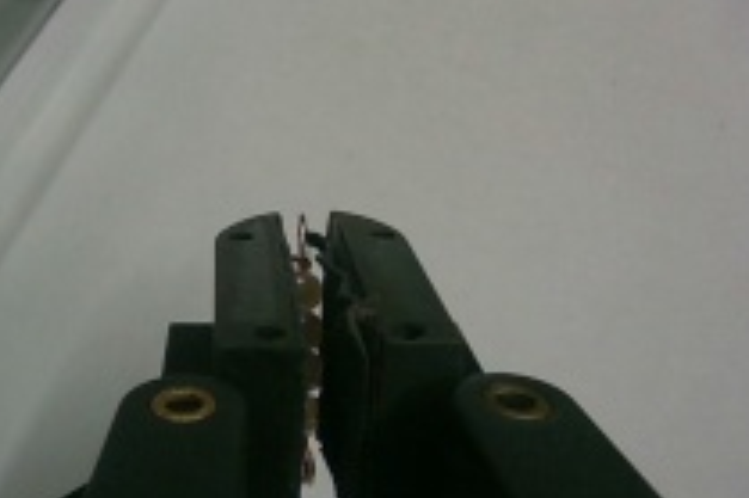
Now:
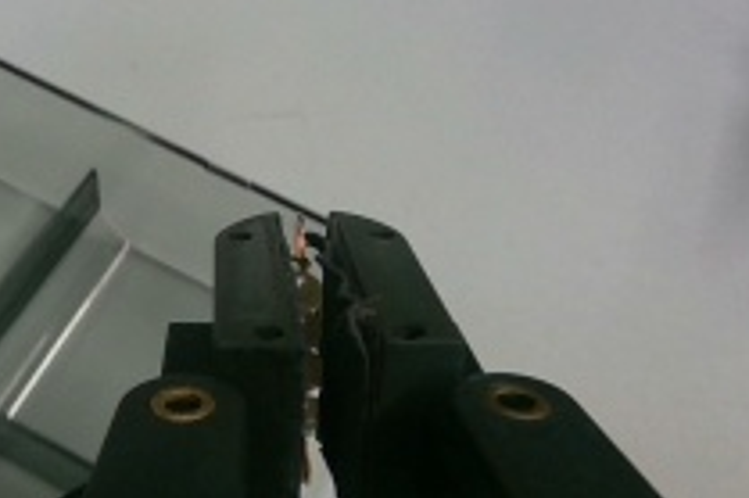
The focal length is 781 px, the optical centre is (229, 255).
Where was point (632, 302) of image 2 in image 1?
out of view
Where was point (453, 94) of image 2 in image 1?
out of view
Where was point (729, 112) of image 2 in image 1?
out of view
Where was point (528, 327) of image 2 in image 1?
out of view
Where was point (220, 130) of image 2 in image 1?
out of view
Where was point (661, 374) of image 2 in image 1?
out of view
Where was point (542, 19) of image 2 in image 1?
out of view
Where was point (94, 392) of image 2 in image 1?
out of view
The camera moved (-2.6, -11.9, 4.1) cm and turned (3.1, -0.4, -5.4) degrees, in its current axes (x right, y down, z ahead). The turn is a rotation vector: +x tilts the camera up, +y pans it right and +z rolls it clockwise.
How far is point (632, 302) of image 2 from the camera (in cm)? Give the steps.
Match in image 1: out of view, so can't triangulate
Depth ≈ 21.5 cm
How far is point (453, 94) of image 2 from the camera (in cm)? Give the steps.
Match in image 1: out of view, so can't triangulate
Depth ≈ 24.7 cm
